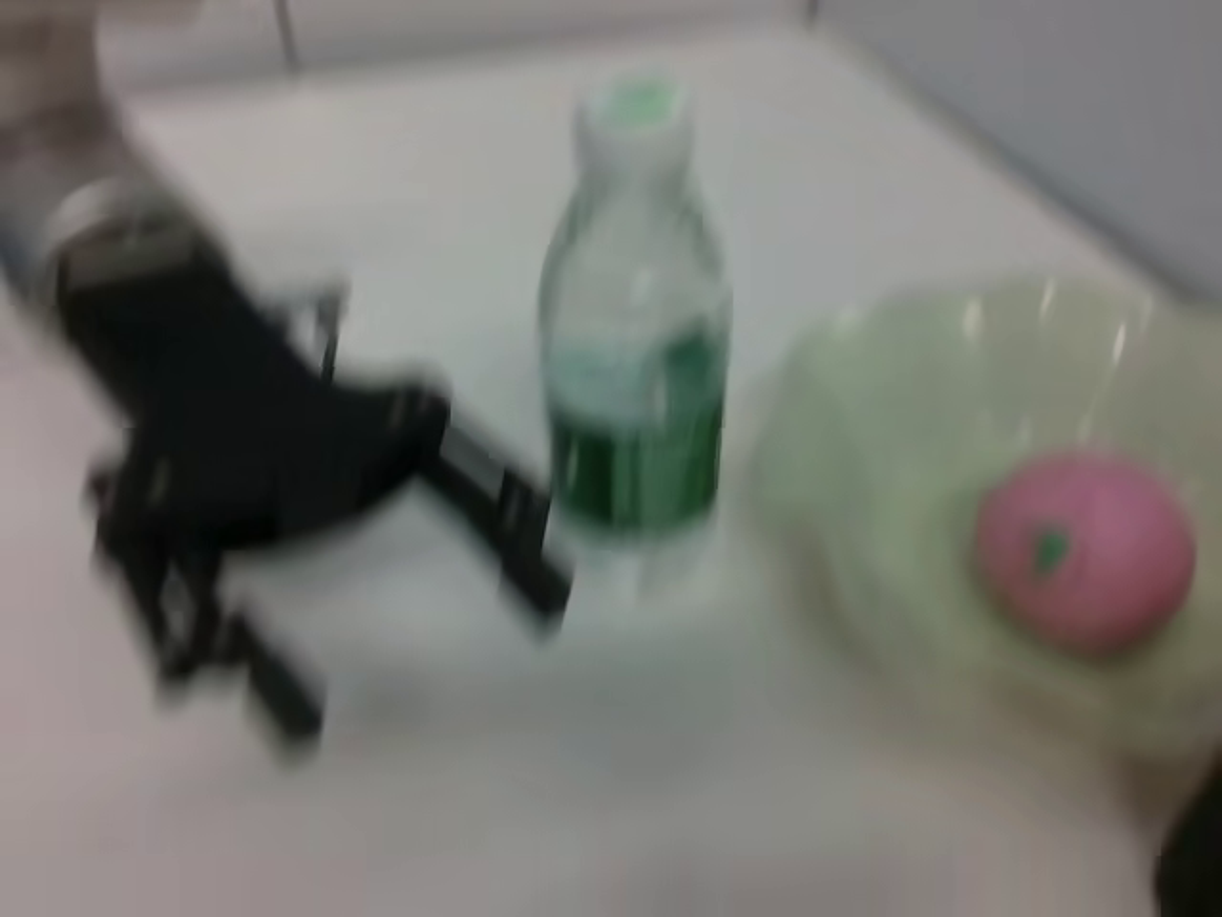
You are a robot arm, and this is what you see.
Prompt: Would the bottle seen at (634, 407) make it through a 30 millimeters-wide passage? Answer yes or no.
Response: no

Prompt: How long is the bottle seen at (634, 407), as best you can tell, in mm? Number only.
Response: 141

